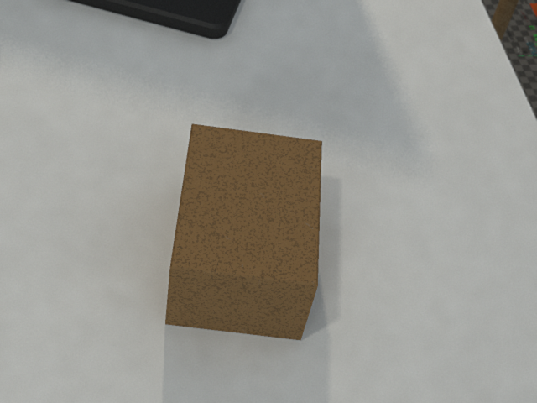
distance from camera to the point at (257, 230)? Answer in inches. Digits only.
16.5

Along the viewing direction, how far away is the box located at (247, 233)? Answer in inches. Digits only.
16.4

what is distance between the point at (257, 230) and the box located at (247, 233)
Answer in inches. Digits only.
0.2

